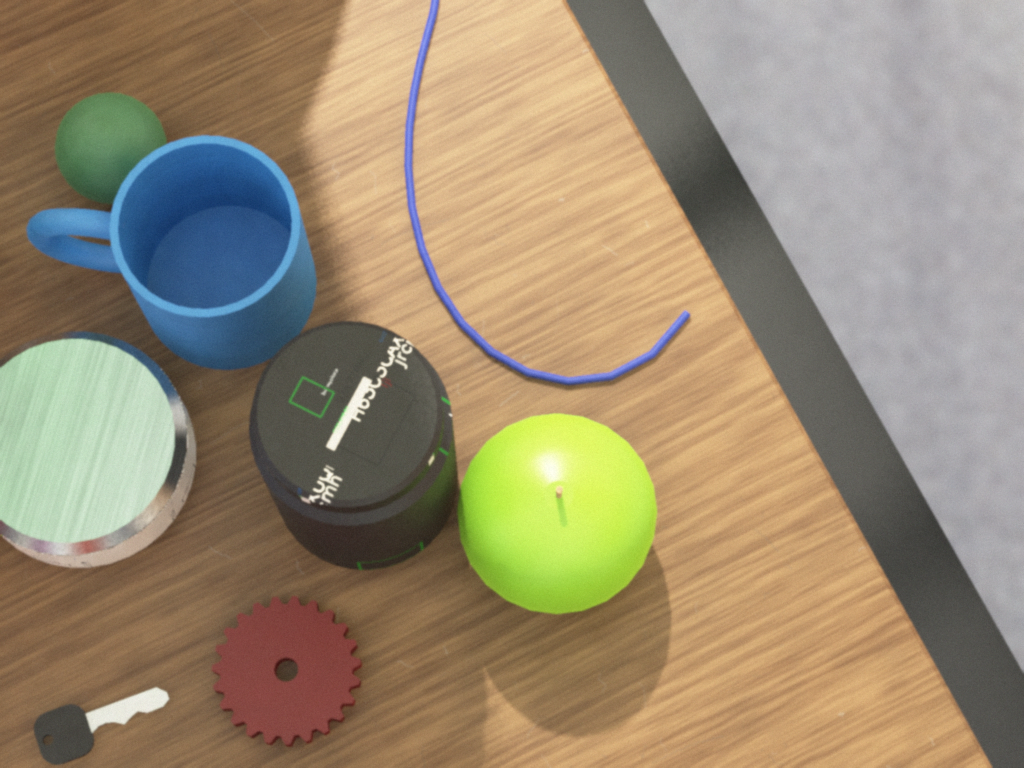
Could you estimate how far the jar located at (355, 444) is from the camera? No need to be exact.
approximately 793 mm
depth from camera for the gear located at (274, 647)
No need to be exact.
approximately 884 mm
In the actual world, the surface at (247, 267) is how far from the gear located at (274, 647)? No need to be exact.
approximately 150 mm
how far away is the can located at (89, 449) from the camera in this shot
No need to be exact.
approximately 876 mm
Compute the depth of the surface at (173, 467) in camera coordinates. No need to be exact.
approximately 875 mm
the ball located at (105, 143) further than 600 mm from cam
yes
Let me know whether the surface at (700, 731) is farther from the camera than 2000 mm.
no
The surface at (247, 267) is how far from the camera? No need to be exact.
approximately 925 mm
